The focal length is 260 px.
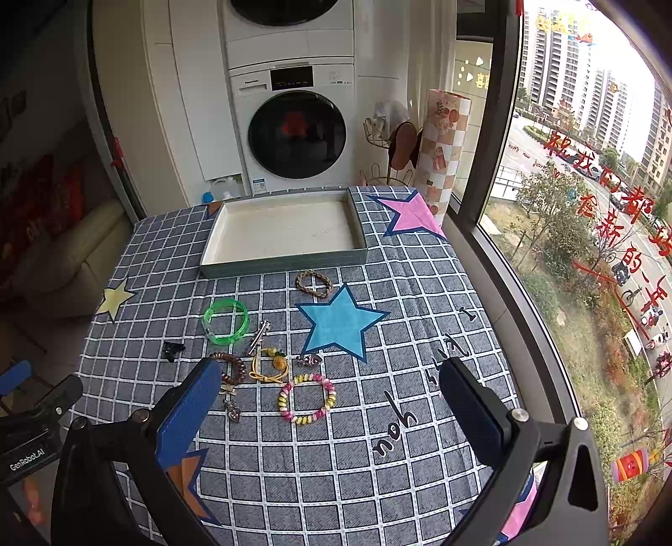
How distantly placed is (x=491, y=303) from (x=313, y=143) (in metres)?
1.140

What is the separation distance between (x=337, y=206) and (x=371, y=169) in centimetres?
96.9

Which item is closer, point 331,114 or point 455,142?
point 455,142

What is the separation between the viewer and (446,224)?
1.258 metres

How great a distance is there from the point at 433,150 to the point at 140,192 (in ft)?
4.282

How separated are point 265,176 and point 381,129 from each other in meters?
0.670

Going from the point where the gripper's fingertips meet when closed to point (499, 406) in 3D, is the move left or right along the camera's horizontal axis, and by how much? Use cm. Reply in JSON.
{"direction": "right", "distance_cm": 5.8}

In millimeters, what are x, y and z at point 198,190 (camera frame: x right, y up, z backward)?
(-704, 519, -1198)

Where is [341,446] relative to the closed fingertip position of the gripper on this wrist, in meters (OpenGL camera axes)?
(0.013, -0.150, -0.132)

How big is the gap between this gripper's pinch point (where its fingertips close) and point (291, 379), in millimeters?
213

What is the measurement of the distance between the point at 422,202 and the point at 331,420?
1.707ft

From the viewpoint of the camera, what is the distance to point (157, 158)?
842 millimetres

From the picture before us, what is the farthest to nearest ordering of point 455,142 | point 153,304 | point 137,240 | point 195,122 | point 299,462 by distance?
point 195,122 > point 455,142 > point 137,240 > point 153,304 > point 299,462

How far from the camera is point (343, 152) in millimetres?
1246

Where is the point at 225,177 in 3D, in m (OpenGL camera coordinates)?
(-0.596, 0.629, -1.309)

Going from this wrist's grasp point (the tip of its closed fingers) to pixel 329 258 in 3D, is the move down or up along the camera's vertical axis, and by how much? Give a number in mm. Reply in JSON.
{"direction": "up", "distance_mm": 84}

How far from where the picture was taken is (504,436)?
0.184ft

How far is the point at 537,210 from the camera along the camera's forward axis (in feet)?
2.444

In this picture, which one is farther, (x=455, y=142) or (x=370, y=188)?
(x=455, y=142)

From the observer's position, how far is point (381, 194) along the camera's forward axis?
59.1 cm

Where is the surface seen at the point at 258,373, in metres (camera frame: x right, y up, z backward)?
(-0.094, -0.115, -0.324)

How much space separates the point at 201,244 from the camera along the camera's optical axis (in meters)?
0.501

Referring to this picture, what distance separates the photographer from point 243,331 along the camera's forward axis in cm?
36.0

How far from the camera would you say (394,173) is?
1.398 meters

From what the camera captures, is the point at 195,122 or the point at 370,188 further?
the point at 195,122

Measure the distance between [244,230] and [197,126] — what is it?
1008 mm

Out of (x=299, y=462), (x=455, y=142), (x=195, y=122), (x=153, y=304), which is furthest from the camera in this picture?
(x=195, y=122)
